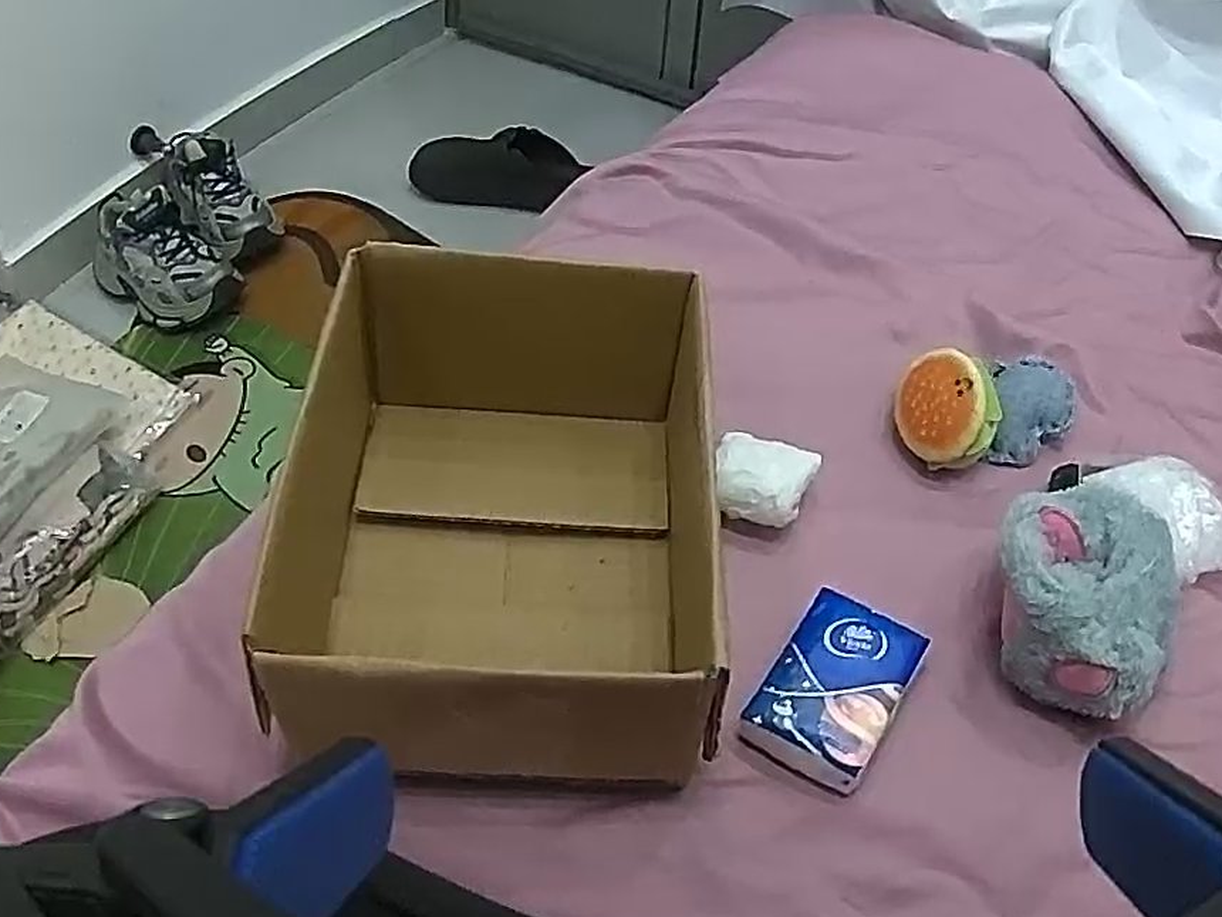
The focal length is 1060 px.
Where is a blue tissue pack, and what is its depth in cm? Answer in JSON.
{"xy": [834, 687], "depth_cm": 39.7}
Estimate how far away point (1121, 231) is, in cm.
64.5
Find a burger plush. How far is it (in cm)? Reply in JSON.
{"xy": [948, 403], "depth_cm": 48.3}
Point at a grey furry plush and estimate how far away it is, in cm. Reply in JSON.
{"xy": [1087, 606], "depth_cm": 38.3}
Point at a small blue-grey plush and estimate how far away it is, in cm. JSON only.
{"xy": [1037, 407], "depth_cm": 50.2}
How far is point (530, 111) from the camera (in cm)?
151.6
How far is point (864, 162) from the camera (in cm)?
66.0
